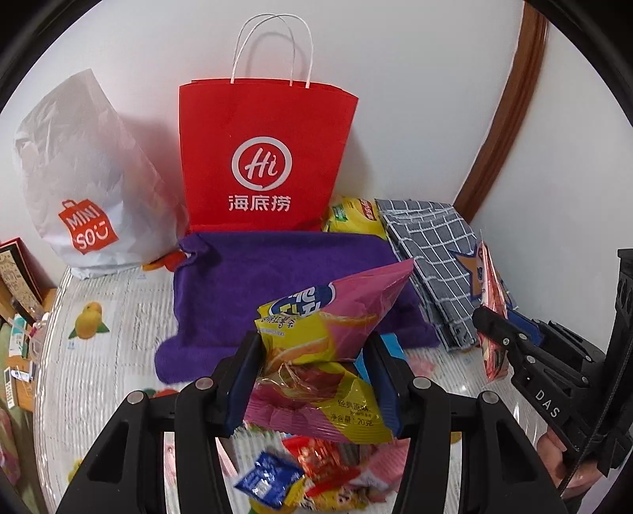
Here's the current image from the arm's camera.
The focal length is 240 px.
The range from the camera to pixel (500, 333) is 5.1 inches.
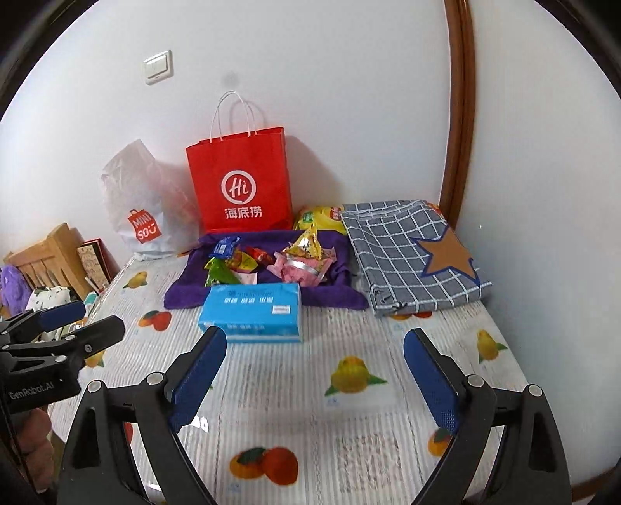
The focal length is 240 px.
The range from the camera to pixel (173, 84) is 15.9 inches.
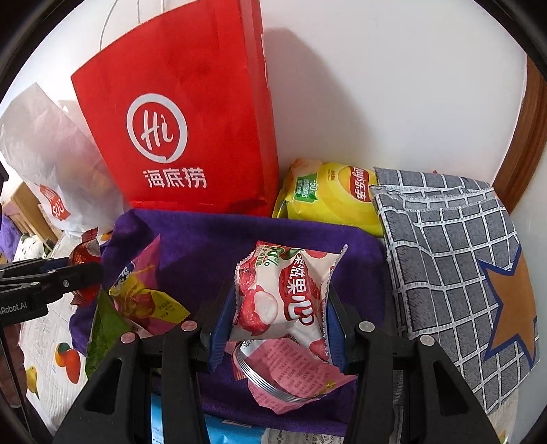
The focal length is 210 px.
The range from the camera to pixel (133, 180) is 9.4 inches.
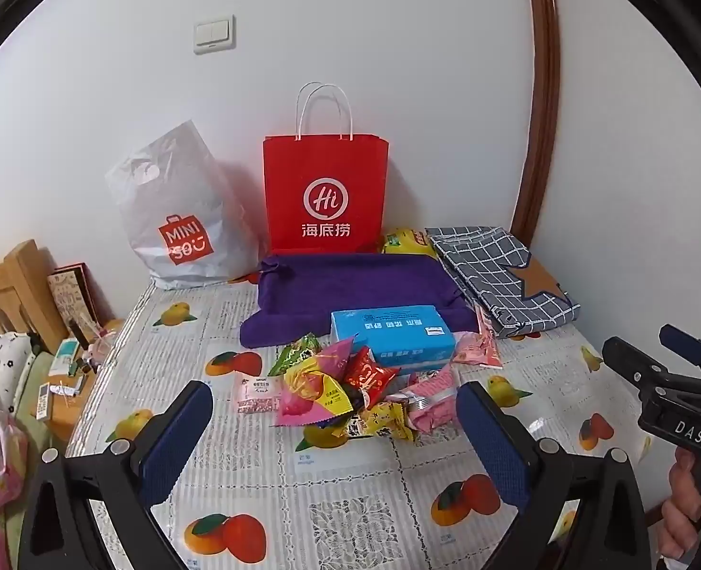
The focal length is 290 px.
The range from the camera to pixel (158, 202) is 16.3 inches.
